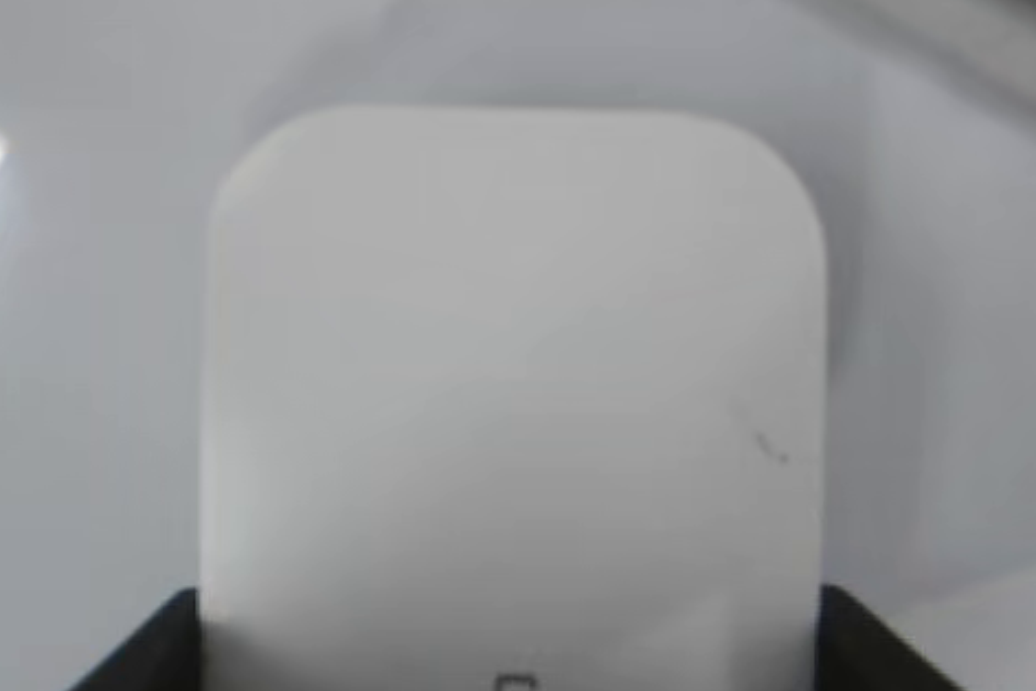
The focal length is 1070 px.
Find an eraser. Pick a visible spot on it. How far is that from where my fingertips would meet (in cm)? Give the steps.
Where the fingertips would meet: at (506, 655), depth ≈ 12.1 cm
Eraser: at (512, 516), depth ≈ 10.4 cm
Ahead = object depth - fingertip depth = 10.4 - 12.1 = -1.7 cm
Right of the fingertips ≈ 0.1 cm
Down from the fingertips ≈ -1.7 cm
Straight-line distance = √(ahead² + right² + down²) = √((-1.7)² + 0.1² + (-1.7)²) = 2.4 cm
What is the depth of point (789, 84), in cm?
12.0
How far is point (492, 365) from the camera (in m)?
0.103
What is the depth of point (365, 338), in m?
0.103
